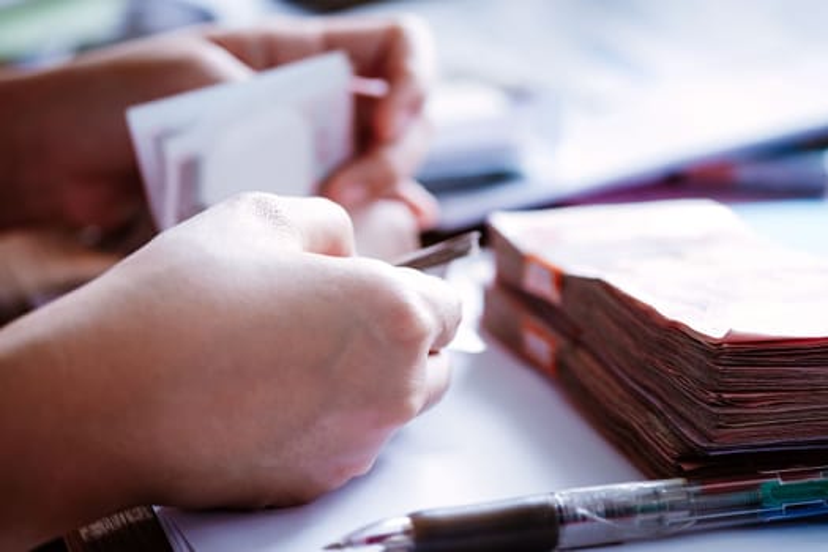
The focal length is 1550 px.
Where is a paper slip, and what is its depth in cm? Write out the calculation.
Position in the image: (245, 138)
Edge pixels: (141, 171), (352, 103)
Size in pixels = √((352 - 141)² + (171 - 103)²) = 222 px
Real size ≈ 8.5 cm
Distance from the camera = focal length · real size / size in pixels = 1550 · 8.5 / 222 = 59.3 cm
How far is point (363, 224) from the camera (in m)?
0.643
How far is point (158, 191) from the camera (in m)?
0.581
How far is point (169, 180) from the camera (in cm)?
57.6
